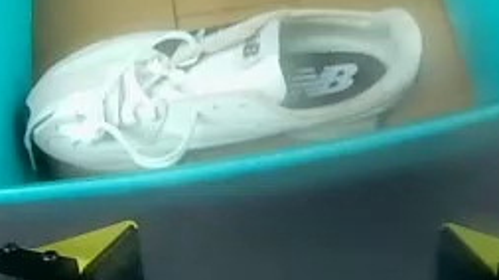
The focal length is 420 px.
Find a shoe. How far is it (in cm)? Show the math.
Pixel: (142, 99)
Edges: (213, 31), (231, 142)
Size in pixels = sqrt((231 - 213)**2 + (142 - 31)**2) = 112 px
Physical size ~ 7.0 cm
Distance = focal length * physical size / size in pixels = 420 * 7.0 / 112 = 26.2 cm
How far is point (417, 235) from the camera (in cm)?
33.6
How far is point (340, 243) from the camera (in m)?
0.327
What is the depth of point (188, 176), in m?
0.179
